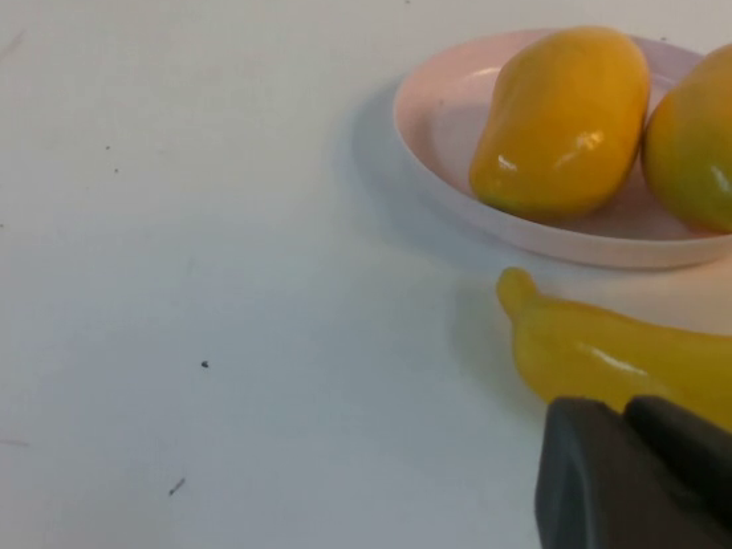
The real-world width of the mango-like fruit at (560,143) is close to 6.0 centimeters.
